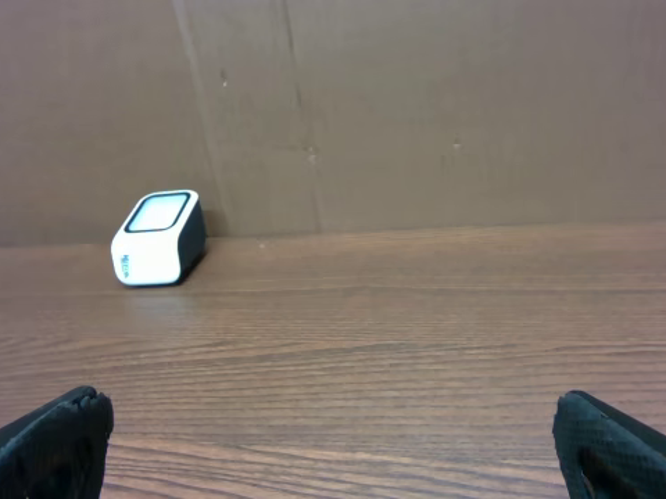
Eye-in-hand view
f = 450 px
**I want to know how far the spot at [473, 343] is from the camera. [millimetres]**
That's 390 mm.

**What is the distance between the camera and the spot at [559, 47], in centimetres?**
Depth: 49.5 cm.

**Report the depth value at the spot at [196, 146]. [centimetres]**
Somewhere near 64.3 cm.

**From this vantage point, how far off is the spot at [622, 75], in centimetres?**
Depth: 49.4 cm.

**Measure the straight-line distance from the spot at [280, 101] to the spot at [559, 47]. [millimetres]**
approx 337 mm

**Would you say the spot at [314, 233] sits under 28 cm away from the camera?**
Nope.

